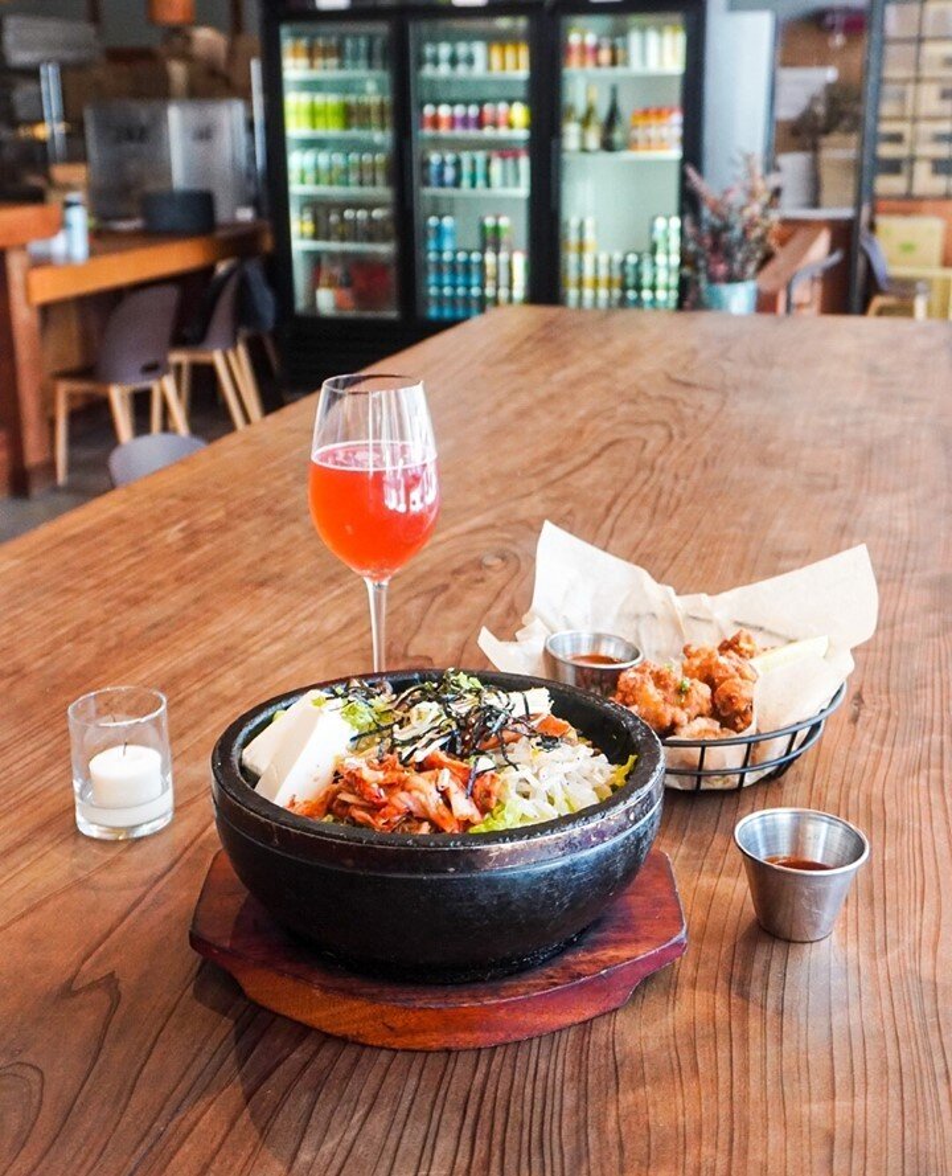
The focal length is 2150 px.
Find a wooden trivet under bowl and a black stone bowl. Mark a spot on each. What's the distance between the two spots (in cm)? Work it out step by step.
Wooden trivet under bowl: at (443, 1004), depth ≈ 87.0 cm
Black stone bowl: at (442, 872), depth ≈ 84.5 cm
Offset across the image ≈ 5.7 cm
Depth offset = 87.0 − 84.5 = 2.5 cm
Distance = √(offset across the image² + depth offset²) = √(5.7² + 2.5²) = 6.2 cm
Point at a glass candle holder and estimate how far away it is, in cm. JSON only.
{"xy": [120, 762], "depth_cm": 102.5}
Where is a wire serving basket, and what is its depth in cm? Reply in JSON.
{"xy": [747, 754], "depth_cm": 103.9}
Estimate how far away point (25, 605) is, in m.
1.350
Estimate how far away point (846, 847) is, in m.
0.952
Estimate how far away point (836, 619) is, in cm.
115.3
